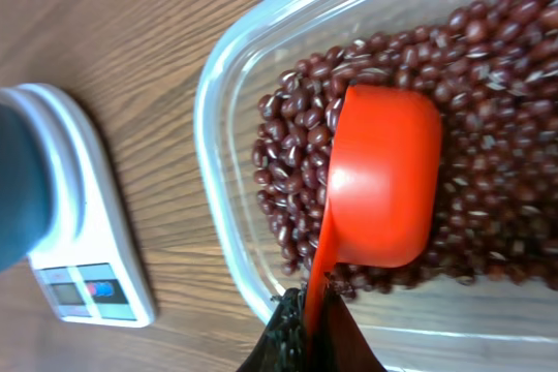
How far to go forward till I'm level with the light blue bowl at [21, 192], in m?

That'd be 0.132 m.

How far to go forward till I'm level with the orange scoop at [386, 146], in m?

That'd be 0.020 m.

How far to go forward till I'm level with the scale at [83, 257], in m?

That'd be 0.160 m.

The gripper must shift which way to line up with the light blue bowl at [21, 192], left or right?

Going by the photo, left.

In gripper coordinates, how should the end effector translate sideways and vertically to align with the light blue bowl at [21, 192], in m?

It's 0.206 m to the left and 0.029 m down.

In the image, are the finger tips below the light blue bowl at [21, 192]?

Yes.

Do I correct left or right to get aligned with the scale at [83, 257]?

left

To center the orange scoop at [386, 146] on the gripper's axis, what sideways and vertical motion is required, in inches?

The in-plane displacement from the gripper axis to the orange scoop at [386, 146] amounts to 0.7 in to the right and 1.6 in up.

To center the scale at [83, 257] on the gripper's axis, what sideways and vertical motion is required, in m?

The in-plane displacement from the gripper axis to the scale at [83, 257] amounts to 0.205 m to the left and 0.105 m down.

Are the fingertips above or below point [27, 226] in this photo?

The fingertips appear below point [27, 226] in the photo.

